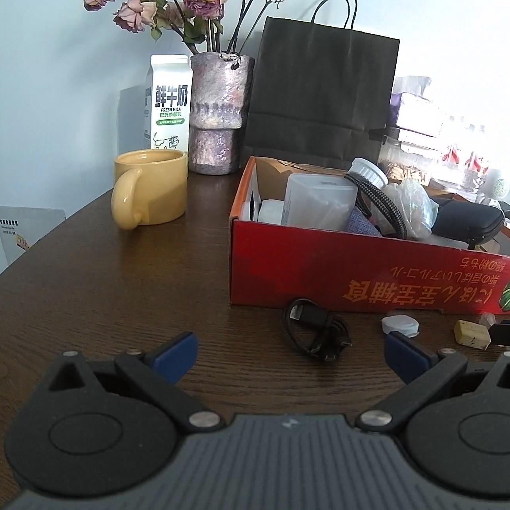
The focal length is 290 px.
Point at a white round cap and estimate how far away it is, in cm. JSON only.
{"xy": [366, 169], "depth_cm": 26.4}
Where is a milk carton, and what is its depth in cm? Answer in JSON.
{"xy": [170, 77], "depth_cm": 39.1}
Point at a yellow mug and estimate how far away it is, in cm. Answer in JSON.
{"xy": [150, 177], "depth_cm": 28.9}
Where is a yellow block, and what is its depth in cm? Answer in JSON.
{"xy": [468, 333], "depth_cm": 20.8}
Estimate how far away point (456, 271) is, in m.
0.22
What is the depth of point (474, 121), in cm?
56.3
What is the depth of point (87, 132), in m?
0.57
